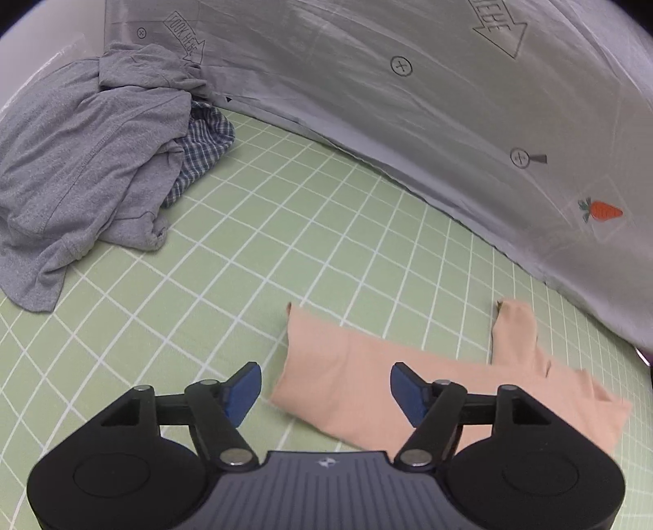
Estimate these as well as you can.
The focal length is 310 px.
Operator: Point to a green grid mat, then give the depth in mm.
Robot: (229, 285), 254 mm
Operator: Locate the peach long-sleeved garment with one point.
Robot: (359, 367)
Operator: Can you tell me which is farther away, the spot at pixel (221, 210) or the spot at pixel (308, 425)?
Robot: the spot at pixel (221, 210)
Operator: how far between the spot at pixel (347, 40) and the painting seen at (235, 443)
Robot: can't see any painting
